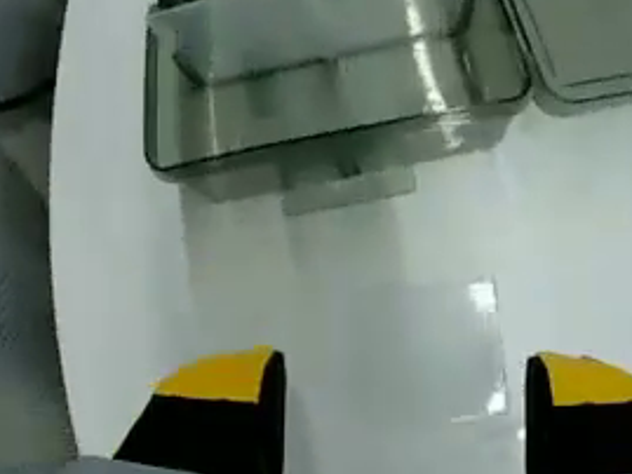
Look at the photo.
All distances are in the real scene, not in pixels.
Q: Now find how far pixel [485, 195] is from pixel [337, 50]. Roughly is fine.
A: Around 3 inches, point to point.
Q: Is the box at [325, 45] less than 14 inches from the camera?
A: Yes
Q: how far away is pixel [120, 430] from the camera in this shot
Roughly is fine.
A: Roughly 7 inches.
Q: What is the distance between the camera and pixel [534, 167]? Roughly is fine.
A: Depth: 6 inches.
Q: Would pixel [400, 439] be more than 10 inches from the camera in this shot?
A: No
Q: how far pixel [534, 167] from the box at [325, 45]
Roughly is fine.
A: Around 4 inches, point to point.
